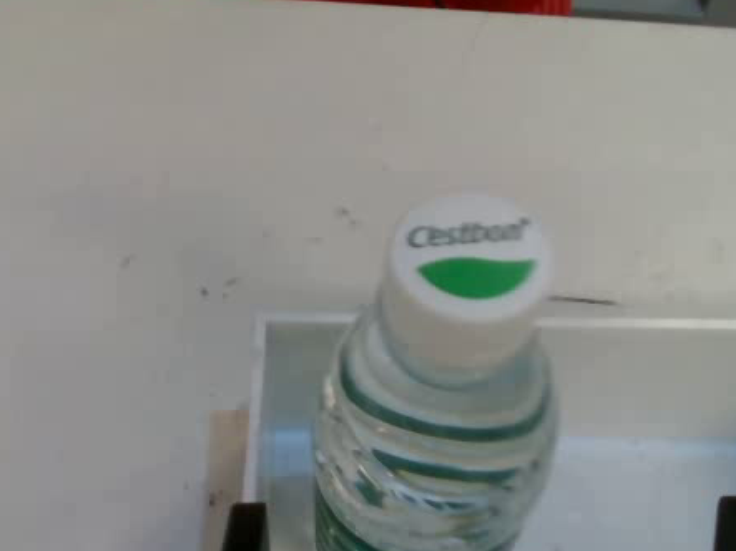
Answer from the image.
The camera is 0.346 meters above the work surface.
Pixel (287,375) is 0.049 meters above the work surface.
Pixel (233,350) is 0.000 meters above the work surface.
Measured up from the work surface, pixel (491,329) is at 0.186 meters.
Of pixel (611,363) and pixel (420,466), pixel (611,363) is lower.
